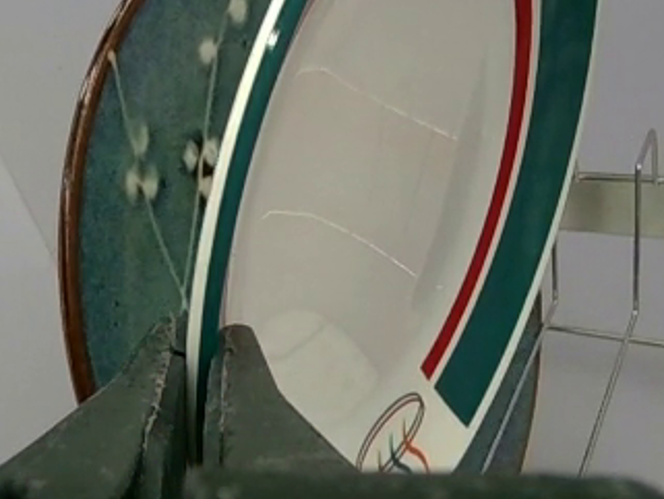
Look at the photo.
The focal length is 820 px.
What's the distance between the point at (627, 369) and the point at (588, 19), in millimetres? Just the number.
359
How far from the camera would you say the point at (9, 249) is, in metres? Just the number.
0.687
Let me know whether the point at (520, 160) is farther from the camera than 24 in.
no
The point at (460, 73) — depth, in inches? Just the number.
9.2
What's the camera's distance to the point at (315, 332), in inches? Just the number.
8.4
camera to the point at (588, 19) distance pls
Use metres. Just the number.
0.255
